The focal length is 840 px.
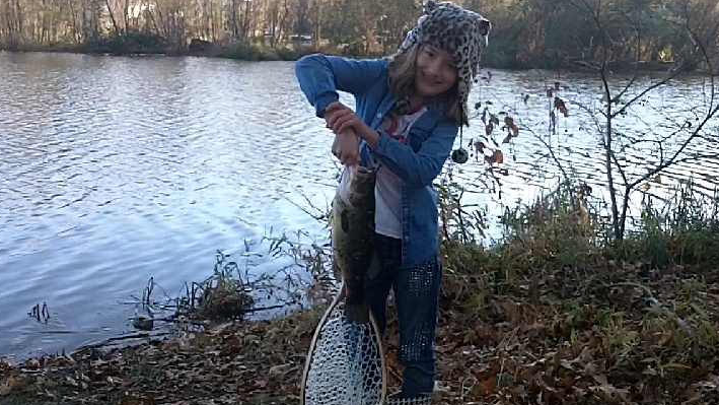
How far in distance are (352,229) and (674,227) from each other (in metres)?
5.22

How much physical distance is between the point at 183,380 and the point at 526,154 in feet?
32.7

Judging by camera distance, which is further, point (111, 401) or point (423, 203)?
point (111, 401)

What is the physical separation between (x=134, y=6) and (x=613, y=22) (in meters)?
34.2

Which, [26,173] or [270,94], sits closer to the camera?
[26,173]

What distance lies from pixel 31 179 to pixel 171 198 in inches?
104

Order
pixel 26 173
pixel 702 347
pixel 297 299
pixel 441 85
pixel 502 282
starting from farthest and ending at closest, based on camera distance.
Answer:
pixel 26 173
pixel 297 299
pixel 502 282
pixel 702 347
pixel 441 85

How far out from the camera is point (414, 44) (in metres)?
3.24

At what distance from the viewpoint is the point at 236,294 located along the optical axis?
8.06 metres

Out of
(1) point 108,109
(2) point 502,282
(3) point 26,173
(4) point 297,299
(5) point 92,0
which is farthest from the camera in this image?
(5) point 92,0

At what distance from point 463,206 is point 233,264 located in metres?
2.64

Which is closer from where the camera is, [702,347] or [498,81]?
[702,347]

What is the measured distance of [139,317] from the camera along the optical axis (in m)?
7.99

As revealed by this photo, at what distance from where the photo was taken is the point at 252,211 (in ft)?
39.3

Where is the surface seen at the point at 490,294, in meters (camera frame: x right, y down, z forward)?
(0.99, 0.70, 6.32)

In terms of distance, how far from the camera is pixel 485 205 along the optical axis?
9801mm

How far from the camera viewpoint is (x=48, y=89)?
2405 centimetres

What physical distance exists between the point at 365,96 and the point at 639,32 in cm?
561

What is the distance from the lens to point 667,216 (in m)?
7.84

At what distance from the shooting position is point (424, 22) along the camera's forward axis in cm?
323

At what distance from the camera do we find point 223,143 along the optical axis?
17.2 m

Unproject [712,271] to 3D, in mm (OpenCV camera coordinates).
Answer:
(2789, 545, 6584)

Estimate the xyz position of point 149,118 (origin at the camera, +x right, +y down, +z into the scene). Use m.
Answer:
(-5.00, -2.00, 19.98)
